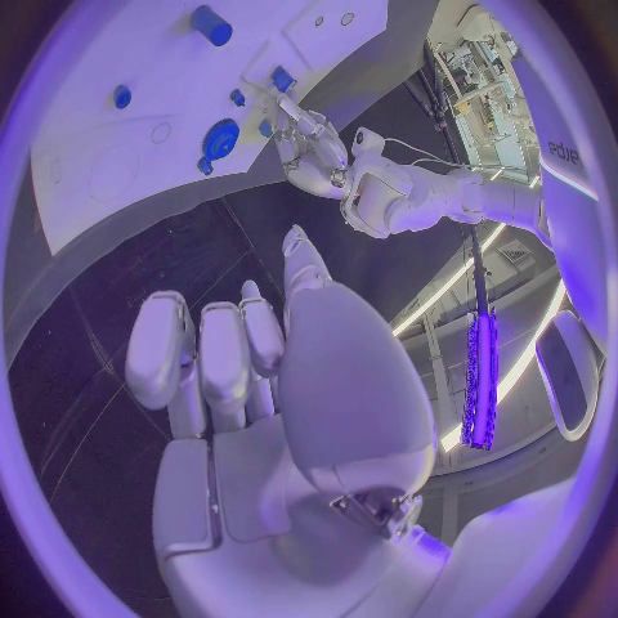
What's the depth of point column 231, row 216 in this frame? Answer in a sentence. Relative to the camera, point column 231, row 216 sits at a depth of 91.7 centimetres.
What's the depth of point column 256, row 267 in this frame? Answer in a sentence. Relative to the camera, point column 256, row 267 sits at a depth of 100.4 centimetres.
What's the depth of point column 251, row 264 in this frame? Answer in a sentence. Relative to the camera, point column 251, row 264 sits at a depth of 97.8 centimetres.
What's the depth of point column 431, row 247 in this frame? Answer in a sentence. Relative to the camera, point column 431, row 247 sits at a depth of 108.0 centimetres.
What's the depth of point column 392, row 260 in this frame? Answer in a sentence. Relative to the camera, point column 392, row 260 sits at a depth of 111.4 centimetres.
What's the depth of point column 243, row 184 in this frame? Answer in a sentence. Relative to the camera, point column 243, row 184 sits at a depth of 43.0 centimetres.
